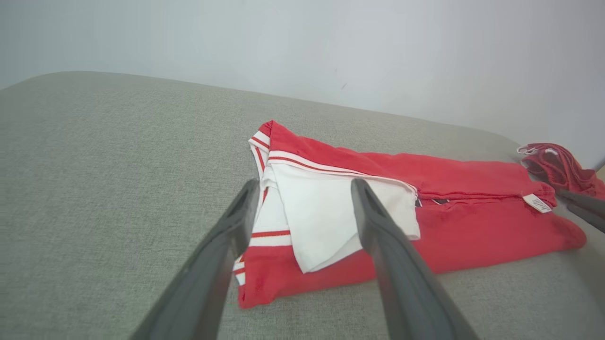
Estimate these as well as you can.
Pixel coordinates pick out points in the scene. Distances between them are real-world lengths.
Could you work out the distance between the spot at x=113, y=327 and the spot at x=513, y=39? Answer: About 91.1 cm, straight-line.
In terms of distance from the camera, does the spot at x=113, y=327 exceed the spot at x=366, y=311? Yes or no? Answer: no
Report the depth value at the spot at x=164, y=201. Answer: 20.6 cm from the camera.
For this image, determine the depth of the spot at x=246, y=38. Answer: The depth is 51.3 cm.
